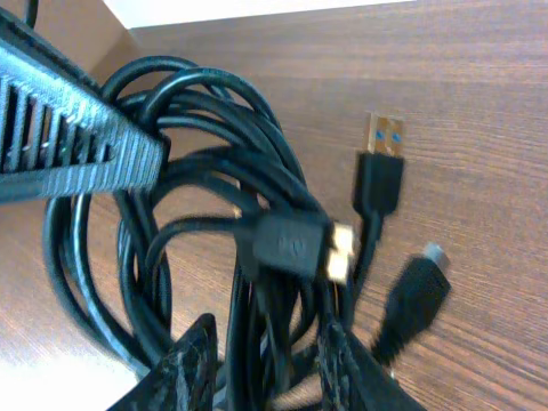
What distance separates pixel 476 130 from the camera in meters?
0.34

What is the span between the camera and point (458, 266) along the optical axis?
28.4cm

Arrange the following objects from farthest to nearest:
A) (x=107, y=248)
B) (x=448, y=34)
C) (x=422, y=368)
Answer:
(x=107, y=248), (x=448, y=34), (x=422, y=368)

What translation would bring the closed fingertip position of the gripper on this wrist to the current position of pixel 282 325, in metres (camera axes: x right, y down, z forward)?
(0.004, 0.003, 0.020)

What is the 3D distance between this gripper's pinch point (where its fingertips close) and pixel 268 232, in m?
0.03

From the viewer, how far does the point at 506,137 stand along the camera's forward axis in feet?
1.07

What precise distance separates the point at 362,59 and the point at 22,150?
0.43m

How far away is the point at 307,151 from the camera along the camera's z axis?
0.41m

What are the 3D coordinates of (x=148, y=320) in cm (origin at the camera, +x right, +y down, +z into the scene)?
(-4.8, 4.4, 14.1)

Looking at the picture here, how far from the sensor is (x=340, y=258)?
108 millimetres

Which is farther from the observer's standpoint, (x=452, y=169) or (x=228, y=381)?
(x=452, y=169)

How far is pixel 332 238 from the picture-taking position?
0.11m

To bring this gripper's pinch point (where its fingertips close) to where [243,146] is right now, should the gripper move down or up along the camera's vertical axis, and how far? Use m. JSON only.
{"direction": "up", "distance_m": 0.054}

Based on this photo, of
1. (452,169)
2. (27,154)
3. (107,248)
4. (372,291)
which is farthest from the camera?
(107,248)

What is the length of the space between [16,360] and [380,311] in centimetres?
42.3

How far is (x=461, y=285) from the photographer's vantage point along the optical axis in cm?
27.5

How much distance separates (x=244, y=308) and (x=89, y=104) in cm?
8.0

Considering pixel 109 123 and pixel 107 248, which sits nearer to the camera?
pixel 109 123

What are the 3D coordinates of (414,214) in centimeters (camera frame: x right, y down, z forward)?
(12.2, 0.7, 32.2)

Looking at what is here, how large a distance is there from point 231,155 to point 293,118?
13.67 inches

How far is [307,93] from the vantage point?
471 millimetres

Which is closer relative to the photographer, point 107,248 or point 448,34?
point 448,34

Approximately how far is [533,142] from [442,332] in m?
0.18

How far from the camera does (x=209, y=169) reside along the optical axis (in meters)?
0.12

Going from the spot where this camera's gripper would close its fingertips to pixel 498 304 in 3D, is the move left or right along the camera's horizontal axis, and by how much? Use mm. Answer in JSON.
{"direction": "right", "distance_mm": 158}

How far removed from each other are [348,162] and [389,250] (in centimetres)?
11.0

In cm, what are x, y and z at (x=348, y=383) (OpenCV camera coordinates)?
(1.3, 3.1, 6.4)
